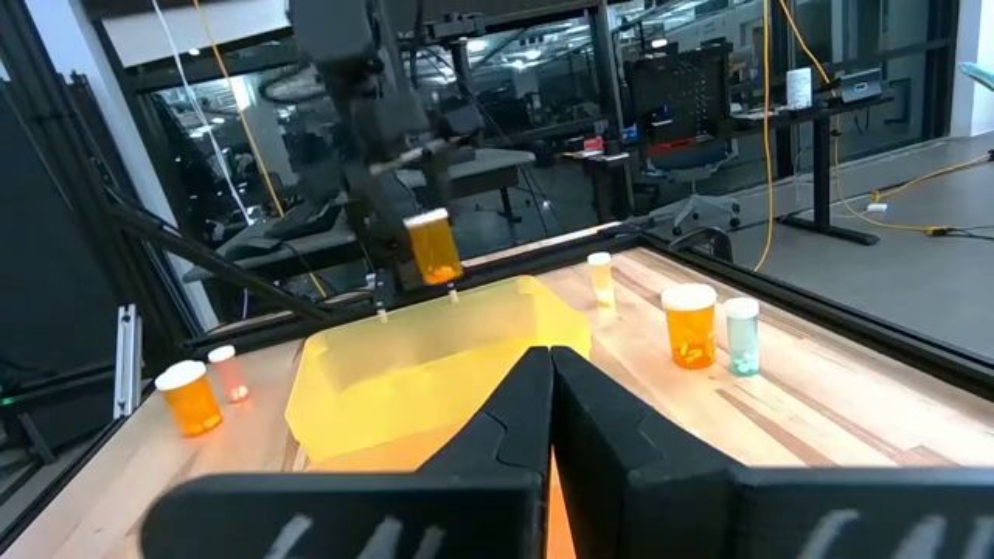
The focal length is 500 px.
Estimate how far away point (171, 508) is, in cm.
3.5
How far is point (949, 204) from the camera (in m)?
2.919
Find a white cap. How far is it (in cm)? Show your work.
Location: (691, 295)
Edge pixels: (662, 298), (716, 298)
Span in pixels = 716 − 662 = 54 px
Actual span ≈ 4.5 cm
Depth = focal length × actual span / span in pixels = 500 × 4.5 / 54 = 41.7 cm
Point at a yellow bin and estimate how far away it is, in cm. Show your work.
Location: (423, 382)
Edge pixels: (287, 410), (587, 325)
Span in pixels = √((587 − 287)² + (410 − 325)²) = 312 px
Actual span ≈ 25.0 cm
Depth = focal length × actual span / span in pixels = 500 × 25.0 / 312 = 40.1 cm
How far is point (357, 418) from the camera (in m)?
0.399
